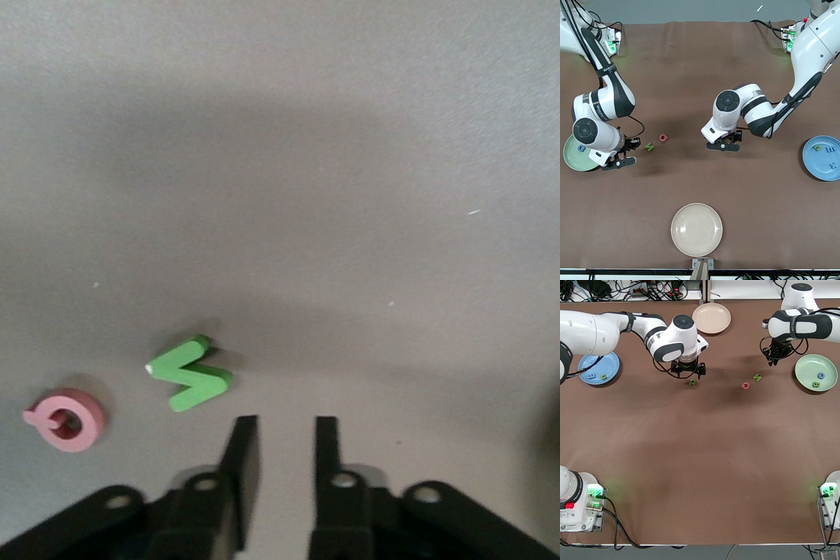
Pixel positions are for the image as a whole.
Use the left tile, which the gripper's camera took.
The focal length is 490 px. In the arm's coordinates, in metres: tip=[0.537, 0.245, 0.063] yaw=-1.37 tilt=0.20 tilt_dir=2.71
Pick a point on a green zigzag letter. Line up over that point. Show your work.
Green zigzag letter: pixel (190, 377)
Spot straight below the gripper: (309, 354)
Error right in the image: about -0.055 m
Error up in the image: about -0.009 m
Image right, in the arm's axes = (cos(yaw), sin(yaw)) = (cos(-1.37), sin(-1.37)) = (0.199, -0.980)
Image up, in the arm's axes = (-sin(yaw), cos(yaw)) = (0.980, 0.199)
Move = error right * image right + error up * image up = -0.055 * (0.199, -0.980) + (-0.009) * (0.980, 0.199) = (-0.020, 0.052) m
Goal = tip + move = (0.537, 0.245) + (-0.020, 0.052) = (0.517, 0.297) m
Distance to move = sqrt((-0.020)^2 + 0.052^2) = 0.056 m
Lined up to begin with (within 0.02 m)? 0.056 >= 0.02, so no
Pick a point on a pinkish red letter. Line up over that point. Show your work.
Pinkish red letter: pixel (67, 420)
Spot straight below the gripper: (309, 354)
Error right in the image: about -0.127 m
Error up in the image: about -0.043 m
Image right, in the arm's axes = (cos(yaw), sin(yaw)) = (cos(-1.37), sin(-1.37)) = (0.199, -0.980)
Image up, in the arm's axes = (-sin(yaw), cos(yaw)) = (0.980, 0.199)
Move = error right * image right + error up * image up = -0.127 * (0.199, -0.980) + (-0.043) * (0.980, 0.199) = (-0.067, 0.116) m
Goal = tip + move = (0.537, 0.245) + (-0.067, 0.116) = (0.470, 0.361) m
Distance to move = sqrt((-0.067)^2 + 0.116^2) = 0.134 m
Lined up to begin with (within 0.02 m)? 0.134 >= 0.02, so no
